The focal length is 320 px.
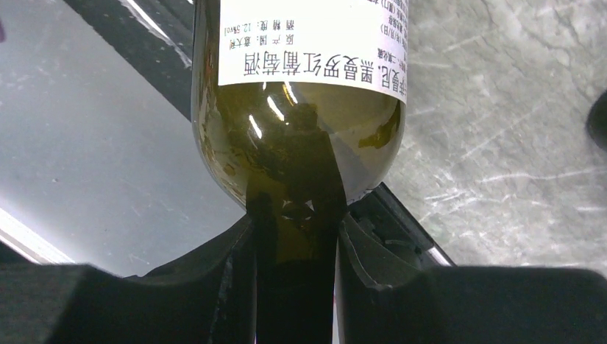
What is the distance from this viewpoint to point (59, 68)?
354 millimetres

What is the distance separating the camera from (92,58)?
34.0cm

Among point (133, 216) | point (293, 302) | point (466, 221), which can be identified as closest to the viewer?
point (293, 302)

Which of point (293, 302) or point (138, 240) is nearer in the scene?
point (293, 302)

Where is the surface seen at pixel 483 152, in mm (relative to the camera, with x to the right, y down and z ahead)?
(177, -19, 308)

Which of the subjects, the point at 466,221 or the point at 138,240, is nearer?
the point at 466,221

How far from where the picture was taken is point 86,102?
37.1cm

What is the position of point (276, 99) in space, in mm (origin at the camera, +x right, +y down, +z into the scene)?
(-7, -19, 84)

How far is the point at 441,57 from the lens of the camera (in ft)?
0.895

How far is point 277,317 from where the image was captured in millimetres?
114

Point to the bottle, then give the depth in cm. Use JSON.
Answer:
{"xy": [303, 104], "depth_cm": 8.5}

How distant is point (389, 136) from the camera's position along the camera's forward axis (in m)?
0.103

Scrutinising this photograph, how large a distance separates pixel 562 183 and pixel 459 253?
0.131m

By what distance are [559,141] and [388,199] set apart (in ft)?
0.554

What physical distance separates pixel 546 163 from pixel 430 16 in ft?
0.597

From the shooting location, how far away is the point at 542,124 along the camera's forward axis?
283mm

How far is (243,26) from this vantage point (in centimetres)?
8.2

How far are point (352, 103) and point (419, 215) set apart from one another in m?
0.305
